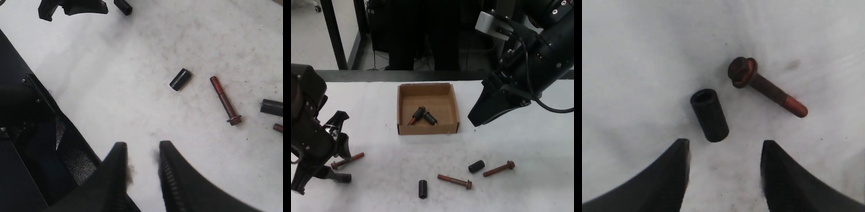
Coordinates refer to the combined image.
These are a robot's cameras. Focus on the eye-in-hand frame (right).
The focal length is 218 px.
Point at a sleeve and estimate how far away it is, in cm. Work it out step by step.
Pixel: (709, 115)
Endpoints: (698, 120), (723, 111)
Span in the image = sqrt((723 - 698)^2 + (120 - 111)^2) = 27 px
Real span: about 1.7 cm
Depth = focal length * real span / span in the image = 218 * 1.7 / 27 = 13.7 cm
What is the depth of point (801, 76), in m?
0.16
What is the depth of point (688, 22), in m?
0.12
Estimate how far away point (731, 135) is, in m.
0.17
